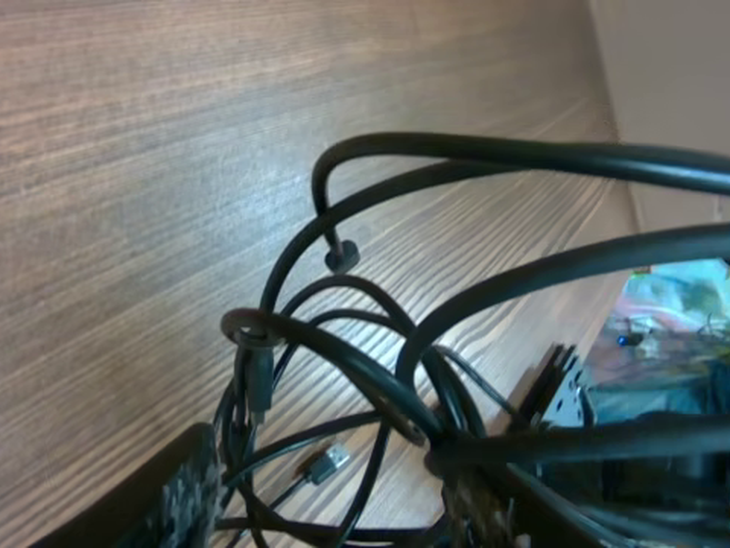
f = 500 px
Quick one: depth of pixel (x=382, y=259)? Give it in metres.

~0.356 metres

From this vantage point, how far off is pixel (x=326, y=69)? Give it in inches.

~13.0 inches

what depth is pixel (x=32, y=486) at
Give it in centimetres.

~19.0 centimetres

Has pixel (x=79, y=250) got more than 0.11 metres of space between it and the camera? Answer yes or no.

yes

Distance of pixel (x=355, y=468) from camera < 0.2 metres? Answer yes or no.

no

